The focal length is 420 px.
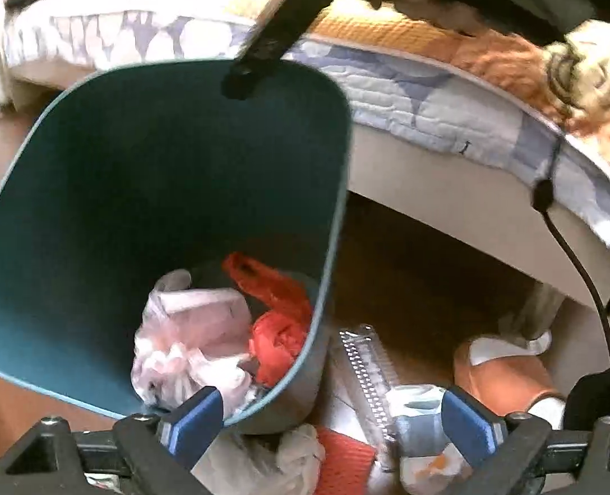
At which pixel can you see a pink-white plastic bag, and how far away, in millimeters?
(186, 335), 350 millimeters

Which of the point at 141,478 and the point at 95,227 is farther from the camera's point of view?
the point at 95,227

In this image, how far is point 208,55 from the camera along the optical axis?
453mm

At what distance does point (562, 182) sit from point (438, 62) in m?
0.134

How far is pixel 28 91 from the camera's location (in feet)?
4.481

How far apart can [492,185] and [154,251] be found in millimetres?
313

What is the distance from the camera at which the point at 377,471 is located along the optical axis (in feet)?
1.207

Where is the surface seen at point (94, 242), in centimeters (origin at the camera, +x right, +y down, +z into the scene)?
(-17.9, -0.8, 32.6)

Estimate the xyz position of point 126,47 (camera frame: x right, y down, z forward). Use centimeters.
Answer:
(-29.1, -33.0, 58.3)

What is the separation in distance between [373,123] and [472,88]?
0.105 metres

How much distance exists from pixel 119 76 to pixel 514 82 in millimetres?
287

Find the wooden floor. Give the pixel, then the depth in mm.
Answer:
(427,279), 573 mm

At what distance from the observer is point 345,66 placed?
35.7 cm

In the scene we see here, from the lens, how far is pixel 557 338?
491mm

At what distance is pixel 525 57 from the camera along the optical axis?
26.3 cm

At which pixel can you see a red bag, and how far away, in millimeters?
(276, 335), 347 millimeters

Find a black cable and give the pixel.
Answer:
[584,279]

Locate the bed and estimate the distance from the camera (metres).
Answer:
(449, 155), 0.344 metres

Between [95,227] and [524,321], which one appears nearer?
[95,227]

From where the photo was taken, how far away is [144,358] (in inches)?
13.37

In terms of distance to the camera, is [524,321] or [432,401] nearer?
[432,401]

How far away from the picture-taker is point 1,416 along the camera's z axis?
414mm

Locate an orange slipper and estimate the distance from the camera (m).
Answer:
(500,374), 0.382 m
